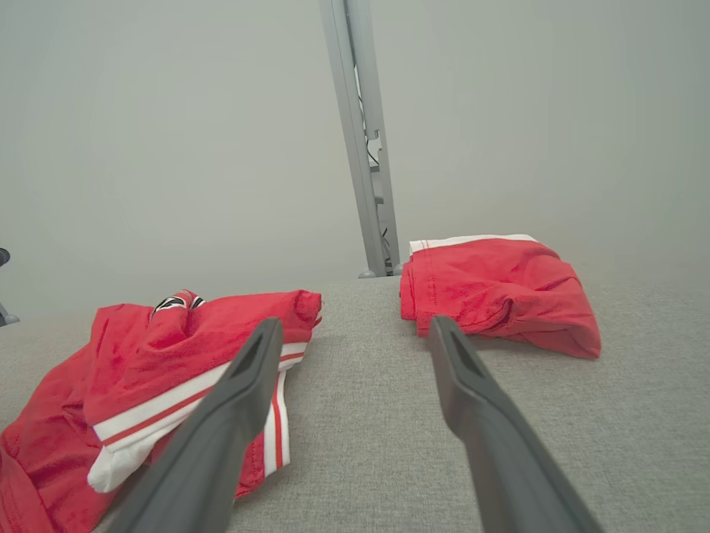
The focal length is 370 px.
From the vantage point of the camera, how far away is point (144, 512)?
5.1 centimetres

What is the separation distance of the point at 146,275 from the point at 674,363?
2.942 ft

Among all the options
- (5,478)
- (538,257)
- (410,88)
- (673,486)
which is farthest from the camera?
(410,88)

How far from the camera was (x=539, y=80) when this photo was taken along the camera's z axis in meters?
0.583

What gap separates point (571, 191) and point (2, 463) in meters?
0.789

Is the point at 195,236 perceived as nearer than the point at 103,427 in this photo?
No

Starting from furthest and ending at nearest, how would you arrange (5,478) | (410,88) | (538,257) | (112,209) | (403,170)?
1. (112,209)
2. (403,170)
3. (410,88)
4. (538,257)
5. (5,478)

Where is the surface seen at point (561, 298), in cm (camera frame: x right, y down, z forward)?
(13.9, 2.2, 24.4)

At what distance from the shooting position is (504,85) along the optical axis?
1.944 feet

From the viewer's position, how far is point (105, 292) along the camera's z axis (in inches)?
33.29

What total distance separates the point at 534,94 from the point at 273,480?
2.120 feet

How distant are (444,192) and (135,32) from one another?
1.926 feet

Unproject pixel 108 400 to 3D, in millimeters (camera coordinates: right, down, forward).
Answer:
(-127, 68, 178)

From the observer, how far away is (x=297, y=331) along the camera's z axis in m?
0.266

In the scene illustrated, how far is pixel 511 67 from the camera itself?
1.907 ft

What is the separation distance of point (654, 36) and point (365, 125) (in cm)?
44.3

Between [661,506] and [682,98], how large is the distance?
0.657 metres

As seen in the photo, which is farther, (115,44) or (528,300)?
(115,44)

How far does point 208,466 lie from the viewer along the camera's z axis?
59mm

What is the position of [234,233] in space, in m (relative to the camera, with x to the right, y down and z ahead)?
(-0.247, -0.066, 0.747)

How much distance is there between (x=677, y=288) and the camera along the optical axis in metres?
0.320

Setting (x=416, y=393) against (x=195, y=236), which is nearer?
(x=416, y=393)

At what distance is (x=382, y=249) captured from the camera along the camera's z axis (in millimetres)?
743
